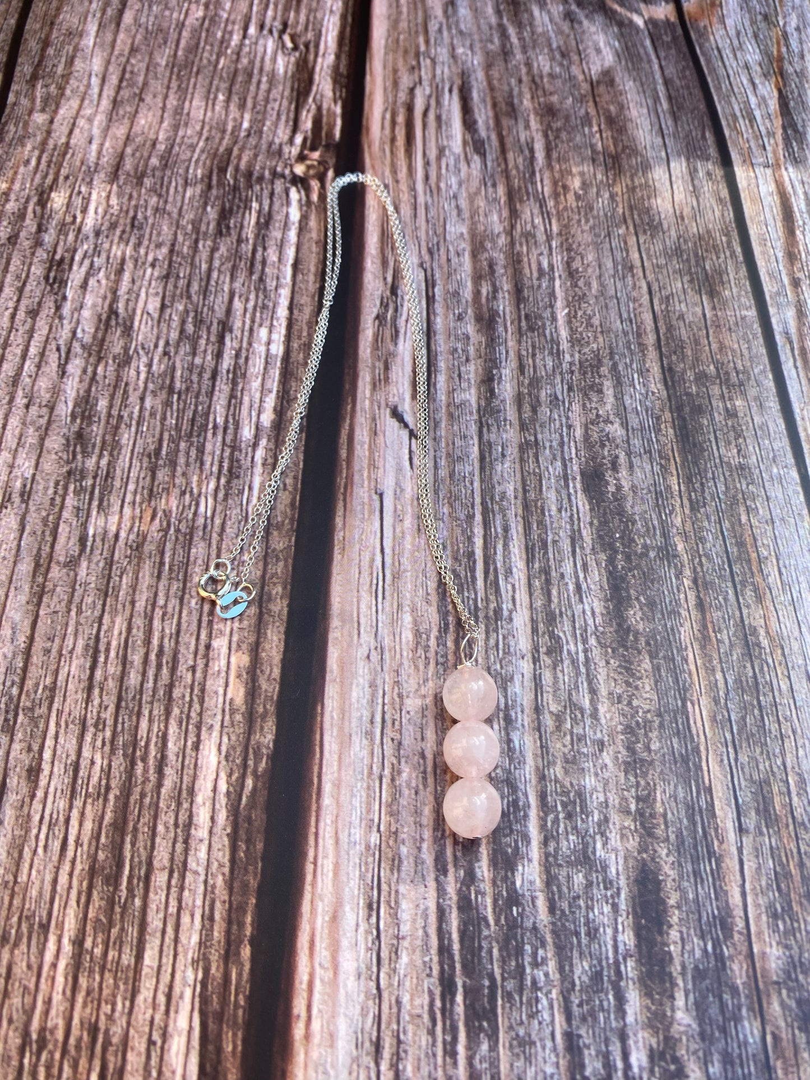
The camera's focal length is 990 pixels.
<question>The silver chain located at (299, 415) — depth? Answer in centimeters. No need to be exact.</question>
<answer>I'd say 20 cm.</answer>
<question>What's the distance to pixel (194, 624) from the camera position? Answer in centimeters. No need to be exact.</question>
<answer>Pixel (194, 624) sits about 18 cm away.</answer>
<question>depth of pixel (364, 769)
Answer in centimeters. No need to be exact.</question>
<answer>Somewhere near 17 cm.</answer>
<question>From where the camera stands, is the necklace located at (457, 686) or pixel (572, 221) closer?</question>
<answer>Pretty sure it's the necklace located at (457, 686).</answer>
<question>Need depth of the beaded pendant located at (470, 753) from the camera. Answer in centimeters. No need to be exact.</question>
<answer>I'd estimate 17 cm.</answer>
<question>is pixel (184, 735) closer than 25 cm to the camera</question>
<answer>yep</answer>
